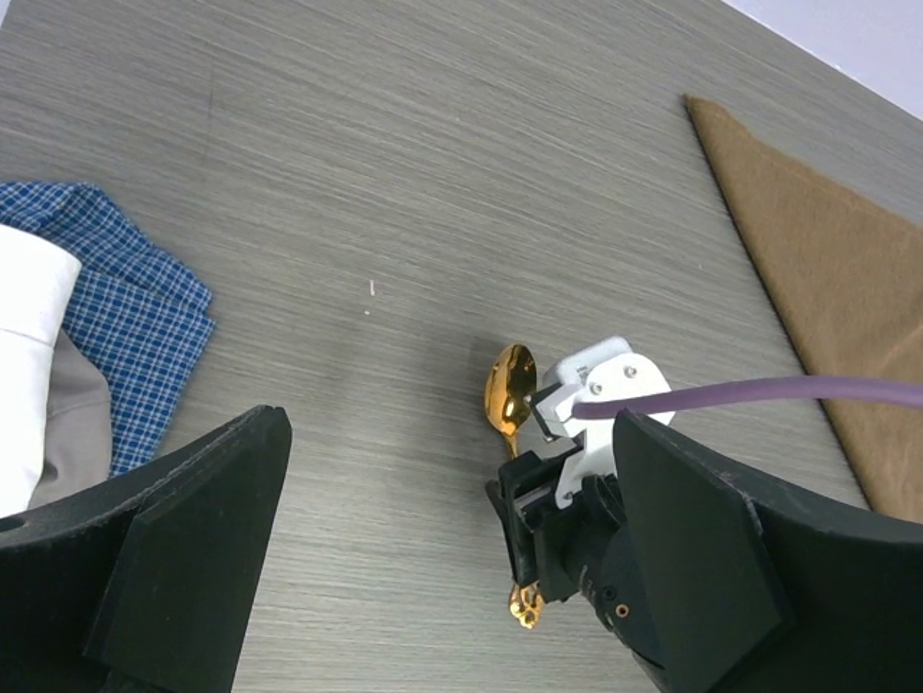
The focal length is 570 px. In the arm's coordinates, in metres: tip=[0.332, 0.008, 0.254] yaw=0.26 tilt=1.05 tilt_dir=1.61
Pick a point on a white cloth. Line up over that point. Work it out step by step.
White cloth: pixel (29, 332)
Going straight down, the gripper lands at: (323, 422)
Offset right in the picture ≈ -0.148 m
Offset up in the picture ≈ 0.042 m
Picture right, in the arm's axes = (cos(yaw), sin(yaw)) = (cos(0.26), sin(0.26)) = (0.966, 0.257)
Picture up, in the arm's axes = (-sin(yaw), cos(yaw)) = (-0.257, 0.966)
Move = offset right · picture right + offset up · picture up = -0.148 · (0.966, 0.257) + 0.042 · (-0.257, 0.966) = (-0.154, 0.003) m
Target = tip + move = (0.332, 0.008) + (-0.154, 0.003) = (0.178, 0.011) m
Length of the move = √((-0.154)² + 0.003²) = 0.154 m
Lined up before moving (within 0.02 m)? 0.154 ≥ 0.02, so no
